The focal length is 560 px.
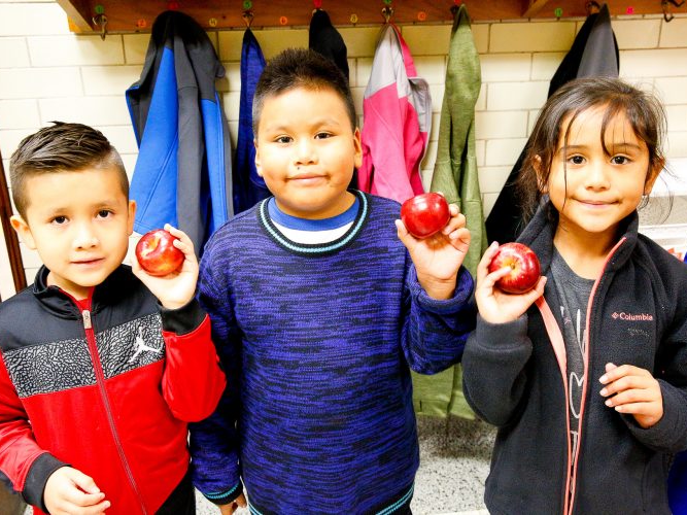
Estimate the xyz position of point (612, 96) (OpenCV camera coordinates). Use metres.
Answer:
(0.51, -0.30, 1.05)

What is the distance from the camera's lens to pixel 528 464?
1.10 m

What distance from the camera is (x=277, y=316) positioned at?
1.12 meters

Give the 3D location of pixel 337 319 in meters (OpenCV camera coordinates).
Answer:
(-0.01, 0.13, 1.12)

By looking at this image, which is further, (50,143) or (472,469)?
(472,469)

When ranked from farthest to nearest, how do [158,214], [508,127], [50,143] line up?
[508,127] → [158,214] → [50,143]

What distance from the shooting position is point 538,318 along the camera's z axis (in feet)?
3.50

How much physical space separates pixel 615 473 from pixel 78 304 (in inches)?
43.2

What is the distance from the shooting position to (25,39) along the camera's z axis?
7.31ft

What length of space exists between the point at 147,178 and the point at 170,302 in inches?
44.7

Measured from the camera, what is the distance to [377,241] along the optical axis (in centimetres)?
114

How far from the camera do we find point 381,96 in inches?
83.9

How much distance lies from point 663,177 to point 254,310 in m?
1.83

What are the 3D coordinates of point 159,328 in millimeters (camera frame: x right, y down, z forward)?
(-385, 147, 1163)

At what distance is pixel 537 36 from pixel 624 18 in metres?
0.39

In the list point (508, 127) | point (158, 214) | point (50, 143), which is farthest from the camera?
point (508, 127)

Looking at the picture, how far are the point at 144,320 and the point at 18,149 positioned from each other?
0.43 m

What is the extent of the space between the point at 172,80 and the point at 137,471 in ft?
4.65

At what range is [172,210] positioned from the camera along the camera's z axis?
2071 millimetres

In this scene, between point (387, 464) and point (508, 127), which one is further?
point (508, 127)

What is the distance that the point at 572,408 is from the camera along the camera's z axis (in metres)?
1.07

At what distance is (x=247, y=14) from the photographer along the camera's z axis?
220 cm

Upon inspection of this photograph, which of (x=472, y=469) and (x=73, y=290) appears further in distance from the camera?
(x=472, y=469)
